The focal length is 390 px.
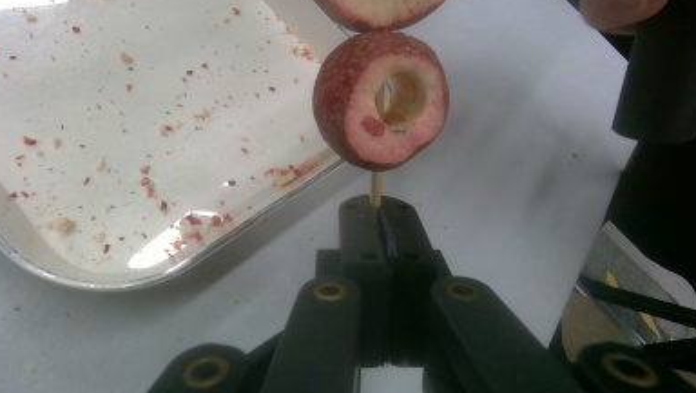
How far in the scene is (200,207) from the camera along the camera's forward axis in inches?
5.08

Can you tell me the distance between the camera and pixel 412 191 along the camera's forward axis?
181 millimetres

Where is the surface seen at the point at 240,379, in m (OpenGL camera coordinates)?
(-0.015, -0.025, -0.052)

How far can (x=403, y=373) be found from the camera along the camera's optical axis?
13.6 cm

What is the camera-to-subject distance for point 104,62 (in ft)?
0.454

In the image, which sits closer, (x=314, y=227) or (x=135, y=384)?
(x=135, y=384)

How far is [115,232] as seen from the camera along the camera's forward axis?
0.373 feet

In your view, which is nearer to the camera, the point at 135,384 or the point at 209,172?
the point at 135,384

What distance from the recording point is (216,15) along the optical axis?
0.175 meters

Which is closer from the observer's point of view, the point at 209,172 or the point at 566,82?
the point at 209,172

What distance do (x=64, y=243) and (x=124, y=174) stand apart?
0.027 metres

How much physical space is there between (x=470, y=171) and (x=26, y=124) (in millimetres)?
185

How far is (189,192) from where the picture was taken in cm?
13.0

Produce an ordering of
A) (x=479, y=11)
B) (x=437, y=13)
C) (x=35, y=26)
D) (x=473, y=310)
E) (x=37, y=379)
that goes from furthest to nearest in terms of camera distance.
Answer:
(x=479, y=11) → (x=437, y=13) → (x=35, y=26) → (x=37, y=379) → (x=473, y=310)

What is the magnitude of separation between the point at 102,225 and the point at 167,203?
0.064 feet

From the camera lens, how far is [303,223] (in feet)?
0.482

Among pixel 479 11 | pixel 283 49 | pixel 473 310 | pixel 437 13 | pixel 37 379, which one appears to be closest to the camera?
pixel 473 310

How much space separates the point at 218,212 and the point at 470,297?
0.300 ft

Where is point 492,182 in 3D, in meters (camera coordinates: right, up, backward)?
(0.076, 0.008, -0.210)

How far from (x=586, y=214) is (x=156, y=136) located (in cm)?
23.3

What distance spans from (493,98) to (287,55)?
0.139 metres

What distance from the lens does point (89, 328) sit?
0.102m

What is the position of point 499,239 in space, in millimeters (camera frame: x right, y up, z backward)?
(73, -21, -192)
